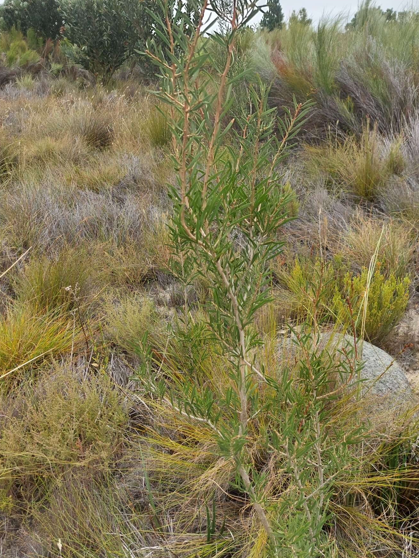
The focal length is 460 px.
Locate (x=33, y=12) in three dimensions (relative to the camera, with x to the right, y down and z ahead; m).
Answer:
(-4.83, -7.35, 12.46)

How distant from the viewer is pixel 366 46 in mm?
5000

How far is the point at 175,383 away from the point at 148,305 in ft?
1.54

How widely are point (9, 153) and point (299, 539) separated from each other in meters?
4.58

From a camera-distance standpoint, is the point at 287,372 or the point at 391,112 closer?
the point at 287,372

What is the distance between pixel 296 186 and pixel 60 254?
1933mm

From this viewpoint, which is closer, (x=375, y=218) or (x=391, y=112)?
(x=375, y=218)

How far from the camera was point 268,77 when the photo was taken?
5.25 m

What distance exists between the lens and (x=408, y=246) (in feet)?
9.03

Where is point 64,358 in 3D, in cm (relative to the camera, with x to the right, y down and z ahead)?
(-67, 37, 212)

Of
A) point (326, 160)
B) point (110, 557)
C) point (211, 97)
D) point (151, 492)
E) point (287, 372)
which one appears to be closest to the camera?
point (211, 97)

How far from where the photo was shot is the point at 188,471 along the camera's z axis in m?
1.61

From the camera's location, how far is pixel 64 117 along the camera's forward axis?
5.43 m

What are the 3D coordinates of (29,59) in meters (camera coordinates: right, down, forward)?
(-3.98, -4.87, 10.02)

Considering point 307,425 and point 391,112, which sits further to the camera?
point 391,112

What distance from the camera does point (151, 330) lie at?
2068 mm

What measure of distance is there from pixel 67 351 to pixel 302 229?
1819 millimetres

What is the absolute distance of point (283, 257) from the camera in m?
2.83

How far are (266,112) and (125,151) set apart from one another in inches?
149

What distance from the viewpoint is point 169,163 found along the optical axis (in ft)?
11.1

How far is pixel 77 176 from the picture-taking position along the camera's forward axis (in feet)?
13.4

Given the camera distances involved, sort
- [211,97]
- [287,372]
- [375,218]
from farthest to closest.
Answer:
[375,218]
[287,372]
[211,97]

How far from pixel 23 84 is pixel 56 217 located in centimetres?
619
